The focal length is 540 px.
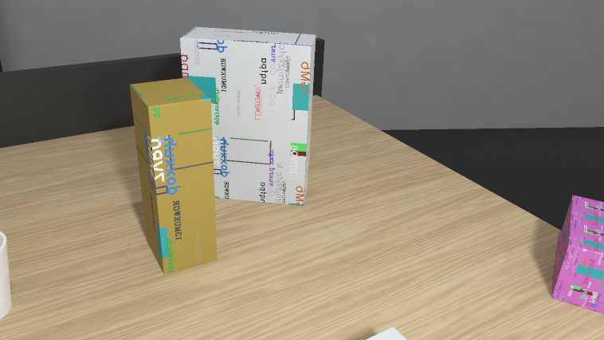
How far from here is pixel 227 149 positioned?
0.727 m

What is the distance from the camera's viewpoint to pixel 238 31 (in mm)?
707

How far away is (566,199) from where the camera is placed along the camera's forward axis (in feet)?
8.501

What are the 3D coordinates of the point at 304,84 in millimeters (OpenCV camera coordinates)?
(3, -107, 674)

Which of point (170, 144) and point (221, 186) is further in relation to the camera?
point (221, 186)

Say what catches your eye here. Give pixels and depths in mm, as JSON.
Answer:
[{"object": "box", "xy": [592, 255], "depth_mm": 560}]

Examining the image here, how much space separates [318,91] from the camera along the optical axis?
1.176 metres

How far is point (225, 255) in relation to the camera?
25.40 inches

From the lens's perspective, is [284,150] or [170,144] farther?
[284,150]

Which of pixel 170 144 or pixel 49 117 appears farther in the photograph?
pixel 49 117

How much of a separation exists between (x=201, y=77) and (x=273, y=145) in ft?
0.419

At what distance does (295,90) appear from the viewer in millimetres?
679

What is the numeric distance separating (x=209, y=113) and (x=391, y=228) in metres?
0.300

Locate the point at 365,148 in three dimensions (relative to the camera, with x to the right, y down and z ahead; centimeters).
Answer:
(11.0, -3.8, 93.9)

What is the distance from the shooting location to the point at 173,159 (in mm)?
551

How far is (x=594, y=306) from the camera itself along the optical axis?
1.902ft

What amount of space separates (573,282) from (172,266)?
0.440m

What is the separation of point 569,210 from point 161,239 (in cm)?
48.5
